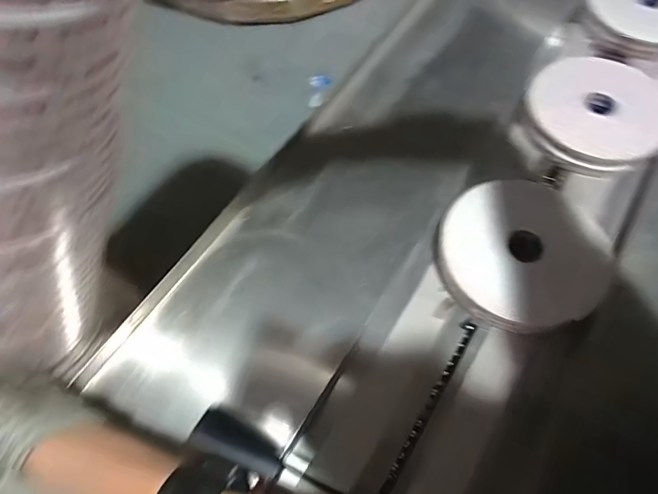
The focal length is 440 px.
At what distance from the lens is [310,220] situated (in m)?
0.529

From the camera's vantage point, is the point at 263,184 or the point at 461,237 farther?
the point at 263,184

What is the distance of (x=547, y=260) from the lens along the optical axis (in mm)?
491

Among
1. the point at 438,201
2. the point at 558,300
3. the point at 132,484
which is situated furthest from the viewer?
the point at 438,201

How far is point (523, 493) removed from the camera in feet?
1.448

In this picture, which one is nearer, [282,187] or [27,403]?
[27,403]

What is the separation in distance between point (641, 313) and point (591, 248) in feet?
0.278

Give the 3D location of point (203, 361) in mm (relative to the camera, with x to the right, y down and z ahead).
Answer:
(-132, 120, 462)

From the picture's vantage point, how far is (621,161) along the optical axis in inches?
21.70

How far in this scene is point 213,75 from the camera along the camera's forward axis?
2.990 ft

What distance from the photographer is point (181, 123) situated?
2.920 ft

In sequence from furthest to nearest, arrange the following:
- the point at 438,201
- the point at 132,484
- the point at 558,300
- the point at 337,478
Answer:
the point at 438,201 > the point at 558,300 > the point at 337,478 > the point at 132,484

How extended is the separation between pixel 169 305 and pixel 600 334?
0.478 m

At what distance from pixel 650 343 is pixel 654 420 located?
78mm

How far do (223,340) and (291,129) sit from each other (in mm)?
539

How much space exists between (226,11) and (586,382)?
96.6 centimetres

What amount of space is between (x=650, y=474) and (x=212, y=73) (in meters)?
0.938

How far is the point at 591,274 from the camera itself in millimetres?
482

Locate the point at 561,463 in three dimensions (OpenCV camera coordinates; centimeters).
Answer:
(24.0, 22.3, 45.3)

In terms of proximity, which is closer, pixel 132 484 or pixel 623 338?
pixel 132 484

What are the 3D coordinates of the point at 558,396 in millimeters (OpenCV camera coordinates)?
(252, 164, 483)

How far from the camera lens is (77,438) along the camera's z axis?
1.028 feet

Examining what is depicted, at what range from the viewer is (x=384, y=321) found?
51.3 centimetres
